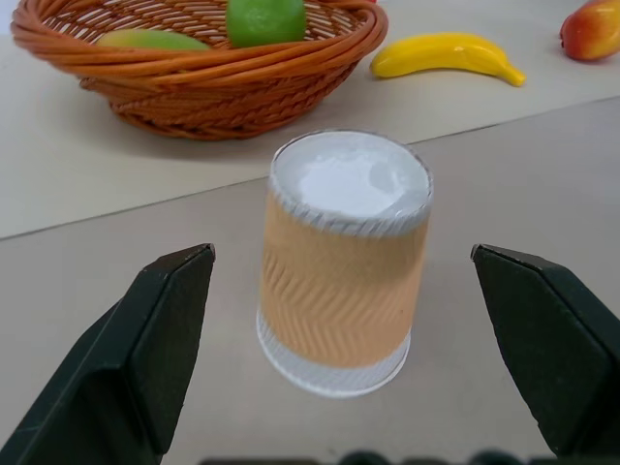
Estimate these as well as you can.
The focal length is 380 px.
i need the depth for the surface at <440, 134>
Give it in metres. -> 0.309 meters
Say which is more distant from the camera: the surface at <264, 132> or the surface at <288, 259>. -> the surface at <264, 132>
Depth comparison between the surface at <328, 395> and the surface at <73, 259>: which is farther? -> the surface at <73, 259>
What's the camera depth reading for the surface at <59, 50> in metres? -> 0.217 meters
